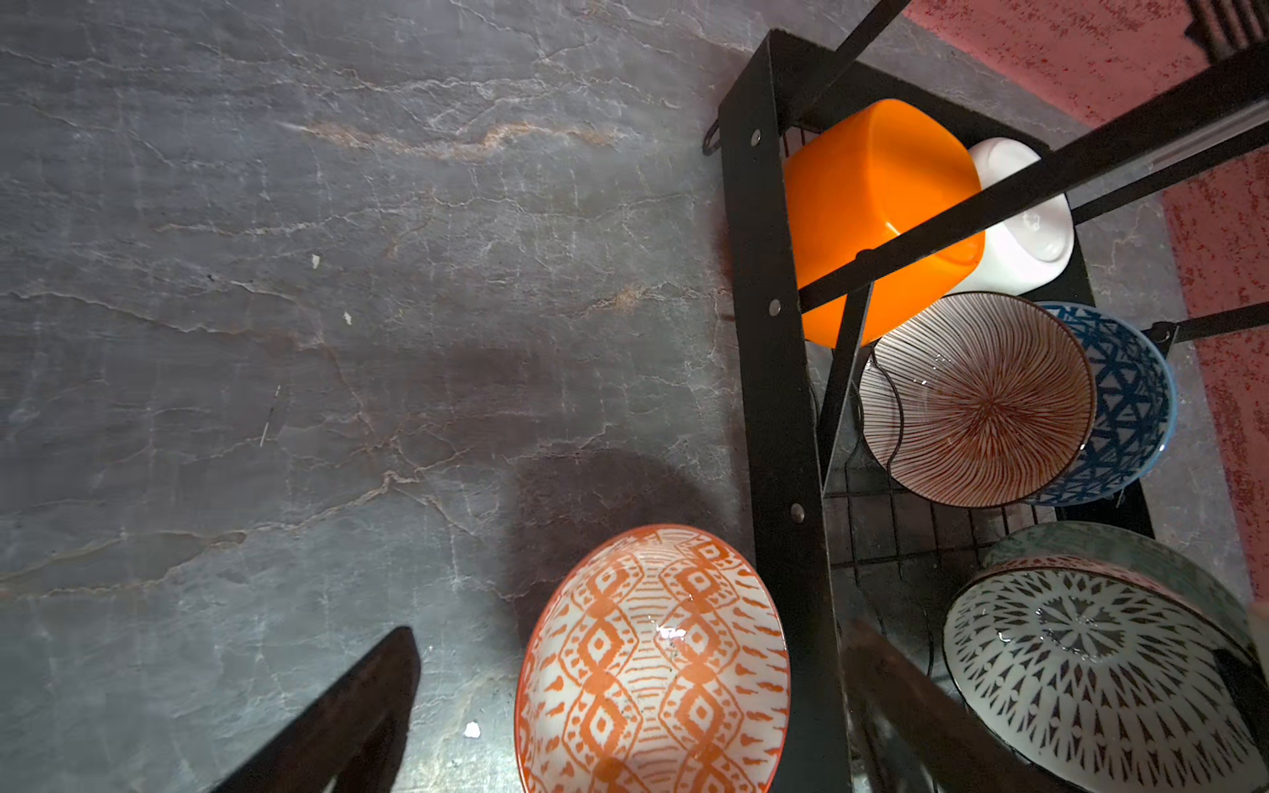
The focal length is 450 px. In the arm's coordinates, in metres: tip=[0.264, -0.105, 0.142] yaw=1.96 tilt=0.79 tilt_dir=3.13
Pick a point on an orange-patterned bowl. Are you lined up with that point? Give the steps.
Orange-patterned bowl: pixel (654, 673)
Spot straight below the gripper: (553, 591)
Gap right in the image ≈ 0.060 m
Gap up in the image ≈ -0.044 m
Image right, in the arm's axes = (cos(yaw), sin(yaw)) = (cos(1.96), sin(1.96)) = (-0.379, 0.925)
Image up, in the arm's axes = (-sin(yaw), cos(yaw)) = (-0.925, -0.379)
Move = gap right × image right + gap up × image up = 0.060 × (-0.379, 0.925) + (-0.044) × (-0.925, -0.379) = (0.018, 0.072) m
Goal = tip + move = (0.264, -0.105) + (0.018, 0.072) = (0.282, -0.033) m
Distance to move = √(0.018² + 0.072²) = 0.074 m
Lined up (within 0.02 m)? 0.074 ≥ 0.02, so no
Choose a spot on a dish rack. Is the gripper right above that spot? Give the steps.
Dish rack: pixel (866, 552)
Spot straight below the gripper: (553, 591)
Gap right in the image ≈ 0.205 m
Gap up in the image ≈ 0.004 m
Image right, in the arm's axes = (cos(yaw), sin(yaw)) = (cos(1.96), sin(1.96)) = (-0.379, 0.925)
Image up, in the arm's axes = (-sin(yaw), cos(yaw)) = (-0.925, -0.379)
Move = gap right × image right + gap up × image up = 0.205 × (-0.379, 0.925) + 0.004 × (-0.925, -0.379) = (-0.081, 0.188) m
Goal = tip + move = (0.264, -0.105) + (-0.081, 0.188) = (0.183, 0.083) m
Distance to move = √((-0.081)² + 0.188²) = 0.205 m
Lined up (within 0.02 m)? 0.205 ≥ 0.02, so no
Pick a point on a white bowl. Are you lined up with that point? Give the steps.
White bowl: pixel (1033, 240)
Spot straight below the gripper: (553, 591)
Gap right in the image ≈ 0.307 m
Gap up in the image ≈ 0.188 m
Image right, in the arm's axes = (cos(yaw), sin(yaw)) = (cos(1.96), sin(1.96)) = (-0.379, 0.925)
Image up, in the arm's axes = (-sin(yaw), cos(yaw)) = (-0.925, -0.379)
Move = gap right × image right + gap up × image up = 0.307 × (-0.379, 0.925) + 0.188 × (-0.925, -0.379) = (-0.290, 0.213) m
Goal = tip + move = (0.264, -0.105) + (-0.290, 0.213) = (-0.026, 0.108) m
Distance to move = √((-0.290)² + 0.213²) = 0.360 m
Lined up (within 0.02 m)? 0.360 ≥ 0.02, so no
